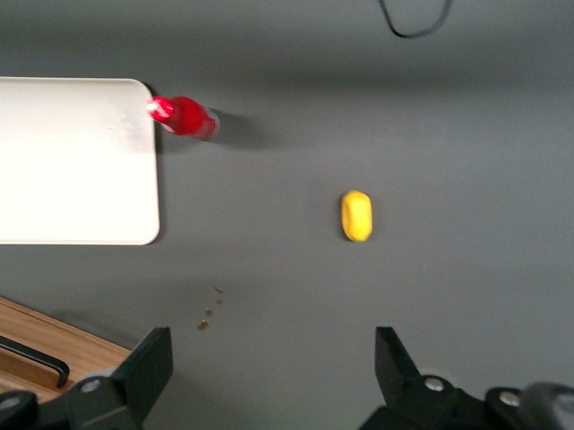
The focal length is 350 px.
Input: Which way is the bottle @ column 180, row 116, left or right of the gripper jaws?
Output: left
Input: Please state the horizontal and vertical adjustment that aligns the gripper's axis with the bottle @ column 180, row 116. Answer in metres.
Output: left: 0.122 / up: 0.137
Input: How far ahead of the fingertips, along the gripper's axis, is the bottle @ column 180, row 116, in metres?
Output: 0.272
